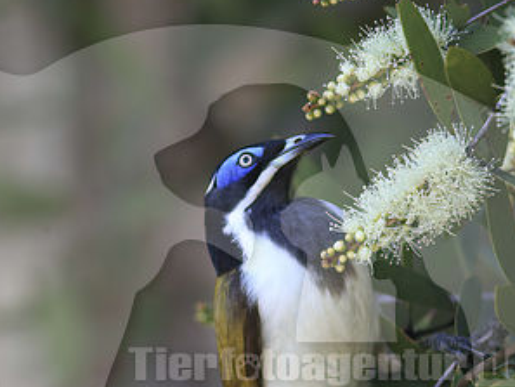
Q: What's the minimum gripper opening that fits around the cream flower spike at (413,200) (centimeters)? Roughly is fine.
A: 4
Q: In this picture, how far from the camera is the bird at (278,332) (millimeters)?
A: 927
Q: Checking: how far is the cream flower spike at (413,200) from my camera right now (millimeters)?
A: 700
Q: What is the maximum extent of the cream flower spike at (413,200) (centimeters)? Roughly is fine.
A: 8
